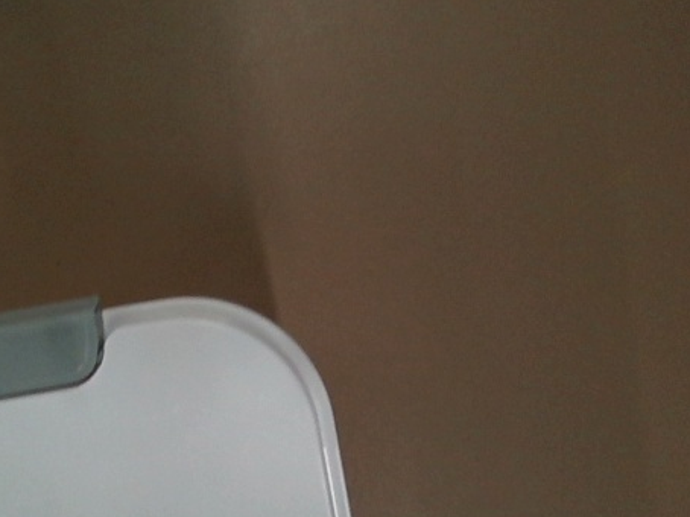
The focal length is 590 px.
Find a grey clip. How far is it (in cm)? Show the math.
Pixel: (22, 347)
Opposite edges: (16, 311), (31, 393)
Size in pixels = √((31 − 16)² + (393 − 311)²) = 83 px
Actual size ≈ 3.3 cm
Distance = focal length × actual size / size in pixels = 590 × 3.3 / 83 = 23.5 cm
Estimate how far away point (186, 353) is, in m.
0.23
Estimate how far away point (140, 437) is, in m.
0.24
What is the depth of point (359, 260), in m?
0.38
